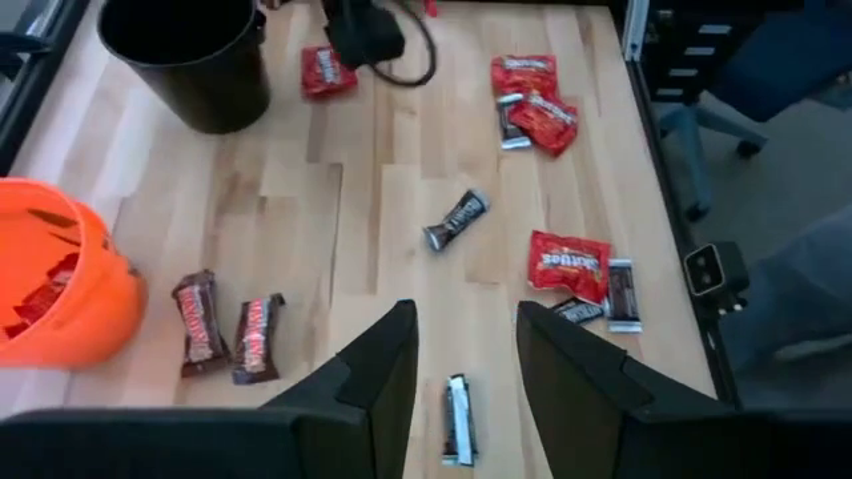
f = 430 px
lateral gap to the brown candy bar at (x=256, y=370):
left by 6.4 inches
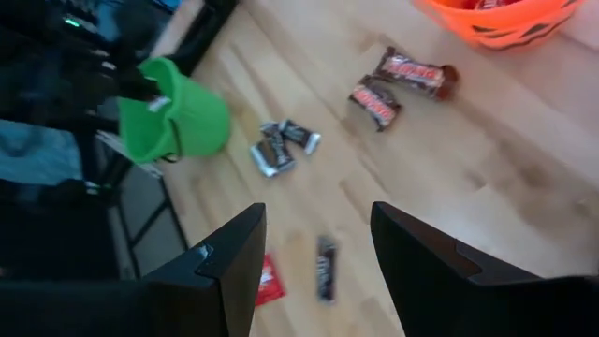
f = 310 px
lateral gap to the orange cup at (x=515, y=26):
right by 6.4 inches
